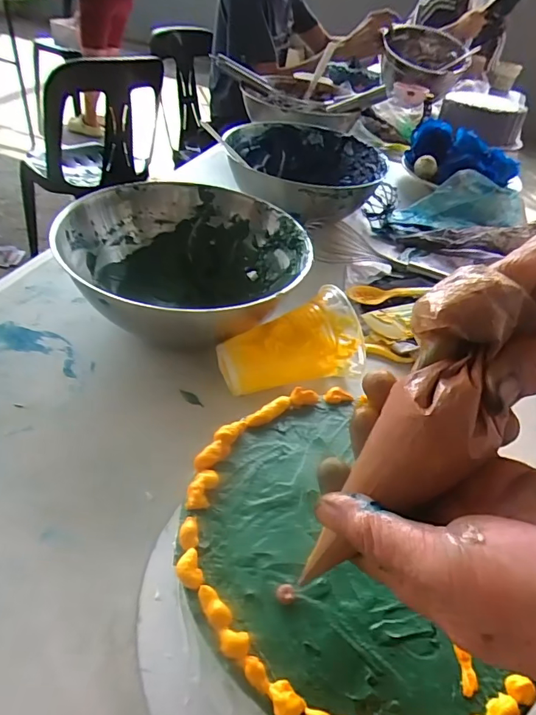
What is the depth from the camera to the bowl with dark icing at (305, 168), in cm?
70.6
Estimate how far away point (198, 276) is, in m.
0.441
